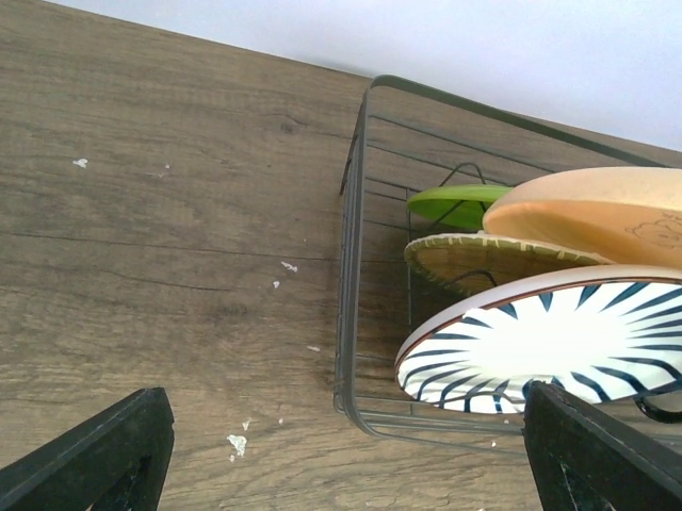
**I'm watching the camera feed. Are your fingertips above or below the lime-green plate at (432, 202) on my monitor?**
The fingertips appear below the lime-green plate at (432, 202) in the photo.

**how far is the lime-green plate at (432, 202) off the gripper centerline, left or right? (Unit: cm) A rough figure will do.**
Around 7 cm right.

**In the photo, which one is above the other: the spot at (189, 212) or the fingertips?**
The spot at (189, 212) appears above the fingertips in the photo.

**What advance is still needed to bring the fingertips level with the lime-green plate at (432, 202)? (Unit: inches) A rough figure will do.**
10 in in the pointing direction.

